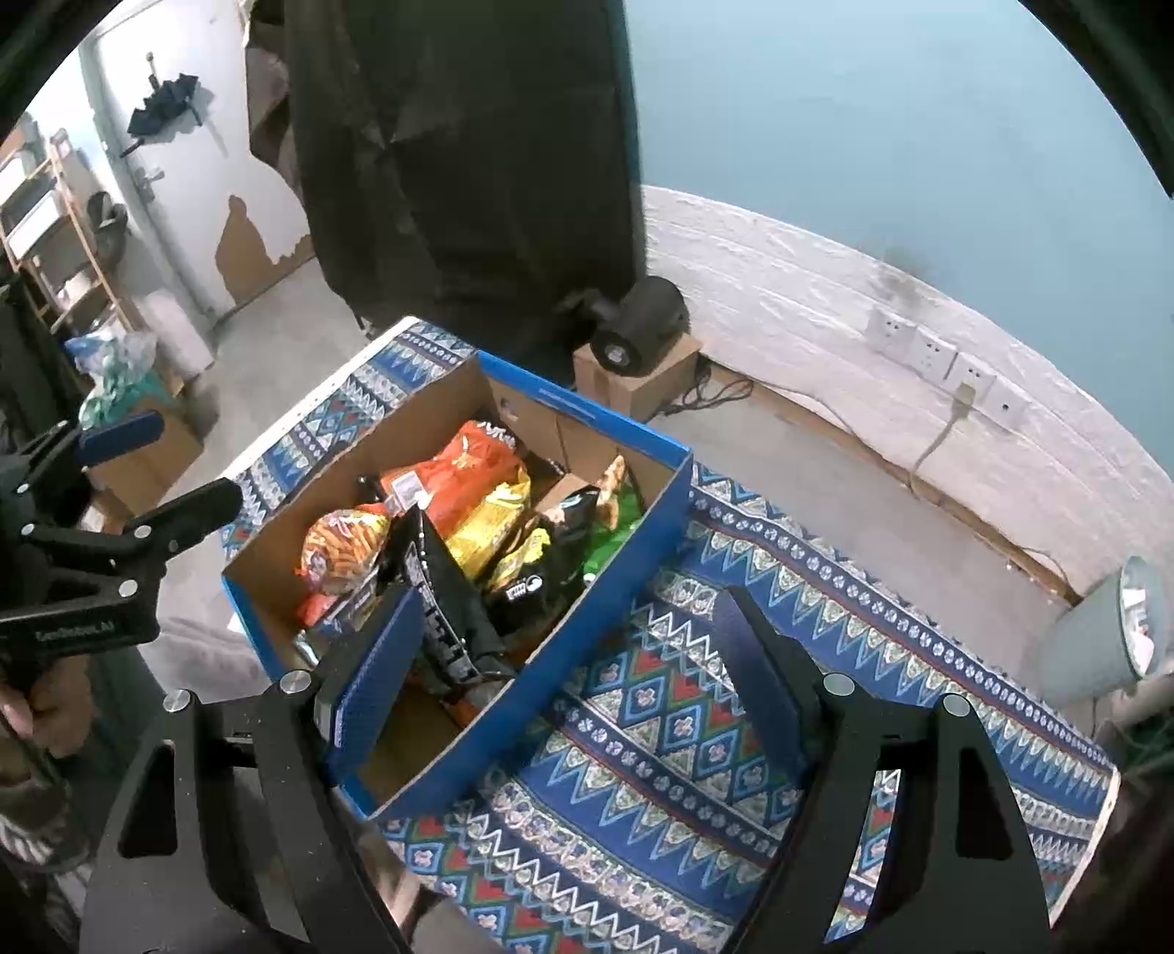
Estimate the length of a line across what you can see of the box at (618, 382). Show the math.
Real size ≈ 26.1 cm
Edges: (577, 387), (695, 374)
Apparent size = √((695 − 577)² + (387 − 374)²) = 119 px
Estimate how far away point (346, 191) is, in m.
0.522
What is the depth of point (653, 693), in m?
0.284
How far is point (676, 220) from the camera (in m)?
0.779
